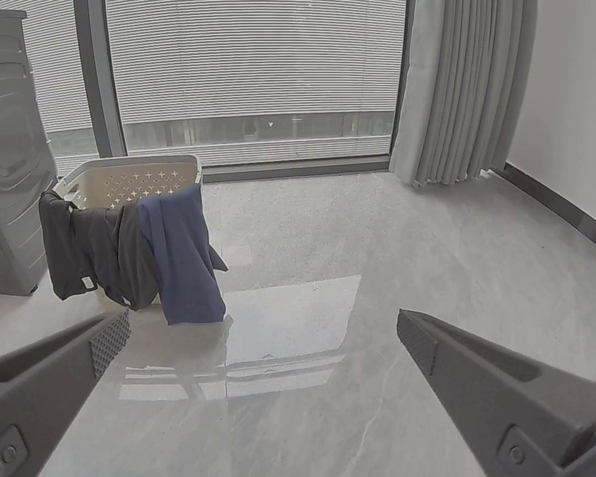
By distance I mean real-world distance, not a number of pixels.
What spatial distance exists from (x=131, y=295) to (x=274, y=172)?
932mm

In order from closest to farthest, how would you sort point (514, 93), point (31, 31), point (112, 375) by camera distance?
1. point (112, 375)
2. point (31, 31)
3. point (514, 93)

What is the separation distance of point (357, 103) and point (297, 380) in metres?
1.264

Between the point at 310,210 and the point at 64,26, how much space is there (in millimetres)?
1342

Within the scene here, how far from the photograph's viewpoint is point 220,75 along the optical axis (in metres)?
1.109

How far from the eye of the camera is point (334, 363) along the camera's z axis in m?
0.690

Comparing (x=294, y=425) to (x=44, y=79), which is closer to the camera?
(x=294, y=425)

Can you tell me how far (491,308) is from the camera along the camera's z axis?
0.819 meters

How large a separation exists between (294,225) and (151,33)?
1014 mm

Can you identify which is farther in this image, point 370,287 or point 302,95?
point 302,95

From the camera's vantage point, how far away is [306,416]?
0.587 meters

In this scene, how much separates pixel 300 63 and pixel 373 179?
2.221 ft

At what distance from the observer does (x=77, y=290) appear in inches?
23.74

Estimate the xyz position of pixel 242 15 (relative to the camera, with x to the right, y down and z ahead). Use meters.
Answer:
(-0.216, -0.932, 0.969)

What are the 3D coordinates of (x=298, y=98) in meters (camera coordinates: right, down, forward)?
(0.014, -0.660, 1.271)

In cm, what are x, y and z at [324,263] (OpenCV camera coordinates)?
(8.6, 8.2, 96.0)

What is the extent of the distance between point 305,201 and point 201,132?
23.35 inches

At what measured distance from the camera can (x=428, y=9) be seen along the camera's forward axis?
89.5 centimetres

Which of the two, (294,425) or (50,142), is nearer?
(294,425)

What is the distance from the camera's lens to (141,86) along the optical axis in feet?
3.413

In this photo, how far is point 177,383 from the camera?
0.607m

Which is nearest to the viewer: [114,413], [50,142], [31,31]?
[114,413]

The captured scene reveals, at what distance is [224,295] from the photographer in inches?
32.50
